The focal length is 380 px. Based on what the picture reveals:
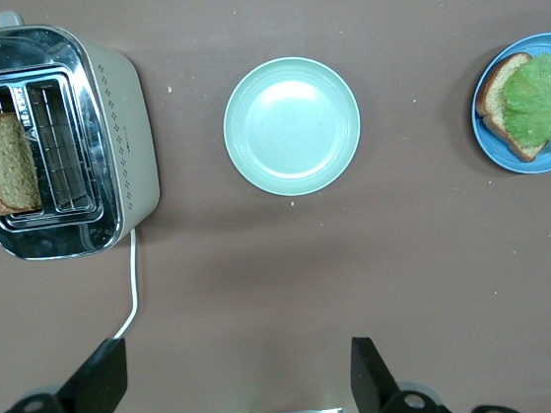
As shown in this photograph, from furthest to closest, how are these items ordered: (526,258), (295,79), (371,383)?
(526,258)
(295,79)
(371,383)

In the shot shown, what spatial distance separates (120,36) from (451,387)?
80.0 cm

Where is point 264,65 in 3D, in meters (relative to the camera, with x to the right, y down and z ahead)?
(-0.015, -0.198, 0.531)

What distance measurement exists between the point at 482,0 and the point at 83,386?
0.658m

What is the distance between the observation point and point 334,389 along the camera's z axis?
0.687 metres

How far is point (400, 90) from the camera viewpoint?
1.870 feet

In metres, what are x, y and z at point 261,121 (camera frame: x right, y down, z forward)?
(-0.021, -0.126, 0.567)

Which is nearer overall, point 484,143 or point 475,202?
point 484,143

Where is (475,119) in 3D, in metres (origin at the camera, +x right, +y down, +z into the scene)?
(0.295, -0.128, 0.566)

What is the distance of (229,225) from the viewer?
61.0 cm

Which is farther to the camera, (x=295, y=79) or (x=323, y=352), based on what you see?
(x=323, y=352)

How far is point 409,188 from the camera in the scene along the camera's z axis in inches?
23.83

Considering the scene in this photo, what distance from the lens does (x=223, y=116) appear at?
57.1cm

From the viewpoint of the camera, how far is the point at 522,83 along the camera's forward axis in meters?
0.526

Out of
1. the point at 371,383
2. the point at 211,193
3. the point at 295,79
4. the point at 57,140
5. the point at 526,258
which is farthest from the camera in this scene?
the point at 526,258

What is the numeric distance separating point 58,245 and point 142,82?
26.8cm

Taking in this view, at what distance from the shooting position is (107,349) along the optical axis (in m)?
0.136

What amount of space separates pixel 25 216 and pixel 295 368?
0.491 metres

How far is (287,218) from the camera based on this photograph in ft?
2.003

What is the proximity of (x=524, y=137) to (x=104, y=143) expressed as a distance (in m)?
0.562

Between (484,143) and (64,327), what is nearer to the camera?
(484,143)

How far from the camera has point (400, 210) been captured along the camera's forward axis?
2.012ft

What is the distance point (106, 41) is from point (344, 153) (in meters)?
0.384
